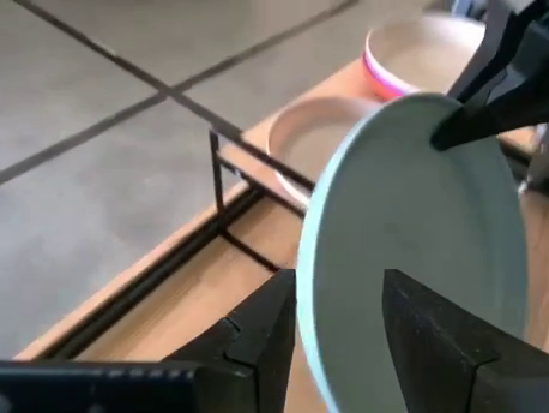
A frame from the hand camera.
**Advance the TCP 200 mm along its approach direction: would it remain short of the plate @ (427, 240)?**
no

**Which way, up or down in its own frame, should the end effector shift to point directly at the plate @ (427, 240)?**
down

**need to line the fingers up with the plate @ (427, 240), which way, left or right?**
right

